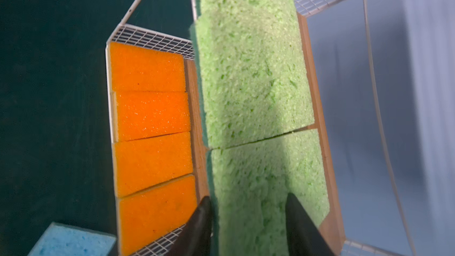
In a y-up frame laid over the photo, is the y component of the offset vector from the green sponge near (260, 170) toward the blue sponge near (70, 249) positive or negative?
negative
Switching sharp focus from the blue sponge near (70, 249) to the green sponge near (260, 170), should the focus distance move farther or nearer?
nearer
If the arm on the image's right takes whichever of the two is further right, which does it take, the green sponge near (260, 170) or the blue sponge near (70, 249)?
the green sponge
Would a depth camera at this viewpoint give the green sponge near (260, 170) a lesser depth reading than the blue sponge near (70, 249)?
yes
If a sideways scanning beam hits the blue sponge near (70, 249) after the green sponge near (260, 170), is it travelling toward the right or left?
left
